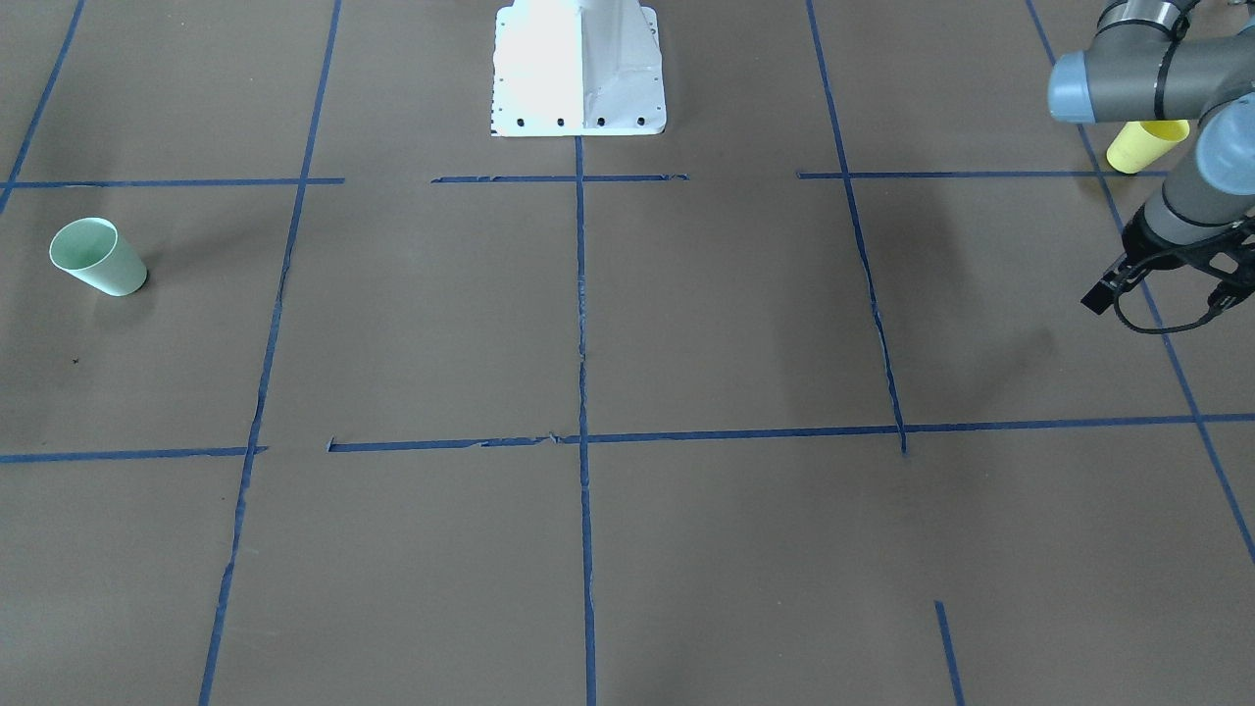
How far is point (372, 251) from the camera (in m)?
0.931
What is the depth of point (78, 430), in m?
0.812
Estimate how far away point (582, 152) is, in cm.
101.6
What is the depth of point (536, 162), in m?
1.003
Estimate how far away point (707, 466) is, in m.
0.825
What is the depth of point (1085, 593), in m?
0.784
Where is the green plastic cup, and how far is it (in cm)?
(93, 250), 86.6 cm
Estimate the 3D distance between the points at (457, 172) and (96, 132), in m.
0.529
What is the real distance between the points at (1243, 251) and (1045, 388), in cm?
27.1
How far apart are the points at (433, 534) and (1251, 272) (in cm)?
89.2
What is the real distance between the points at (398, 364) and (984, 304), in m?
0.792
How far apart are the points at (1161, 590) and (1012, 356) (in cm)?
31.7
